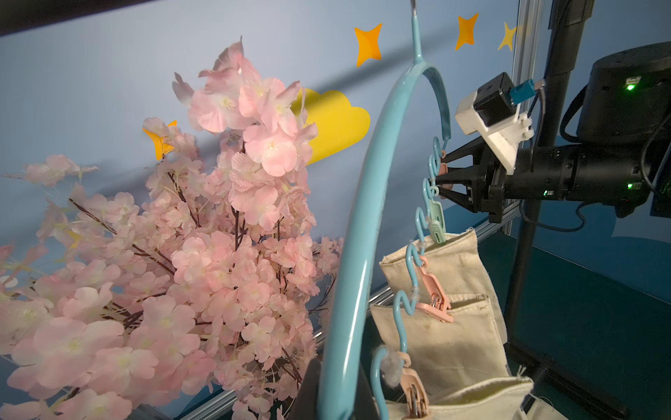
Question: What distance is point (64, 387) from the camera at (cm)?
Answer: approximately 13.0 centimeters

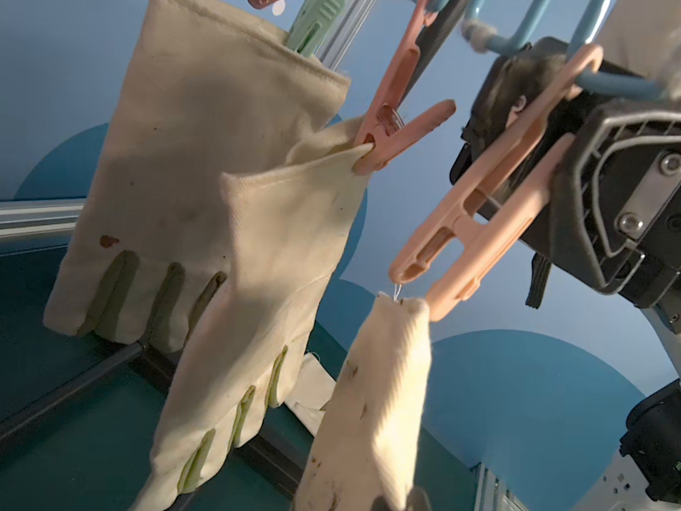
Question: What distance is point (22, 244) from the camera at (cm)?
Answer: approximately 55.7 centimeters

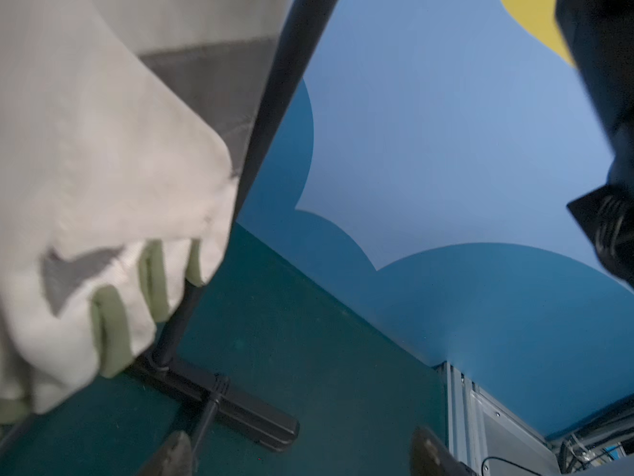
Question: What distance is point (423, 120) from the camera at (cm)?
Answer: approximately 54.8 centimeters

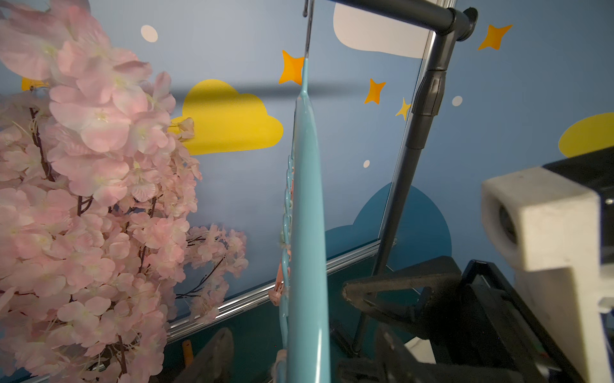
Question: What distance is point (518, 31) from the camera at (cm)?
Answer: approximately 47.1 centimeters

